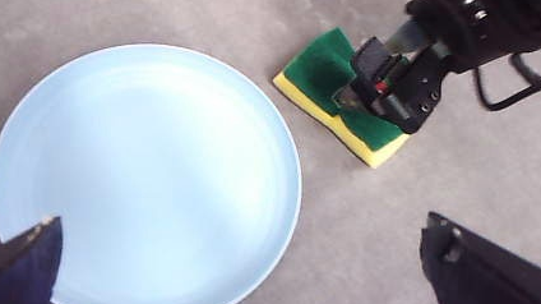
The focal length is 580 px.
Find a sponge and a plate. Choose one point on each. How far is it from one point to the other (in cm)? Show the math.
Sponge: pixel (319, 70), depth ≈ 43.2 cm
Plate: pixel (161, 155), depth ≈ 41.3 cm
Gap in the image plane ≈ 13.1 cm
Depth gap = 43.2 − 41.3 = 1.9 cm
Distance = √(gap in the image plane² + depth gap²) = √(13.1² + 1.9²) = 13.2 cm
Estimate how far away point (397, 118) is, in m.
0.371
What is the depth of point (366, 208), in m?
0.429
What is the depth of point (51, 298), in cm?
9.2
